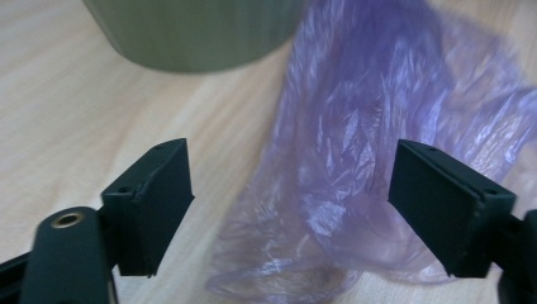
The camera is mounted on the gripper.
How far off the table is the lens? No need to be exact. ~0.13 meters.
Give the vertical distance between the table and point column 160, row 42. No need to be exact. ~0.02 meters.
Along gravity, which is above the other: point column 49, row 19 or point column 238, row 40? Point column 238, row 40.
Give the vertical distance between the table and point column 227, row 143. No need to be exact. ~0.00 meters.
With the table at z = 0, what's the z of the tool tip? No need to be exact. ~0.03 meters.
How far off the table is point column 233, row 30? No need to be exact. ~0.03 meters.
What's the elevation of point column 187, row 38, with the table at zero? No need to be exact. ~0.03 meters.
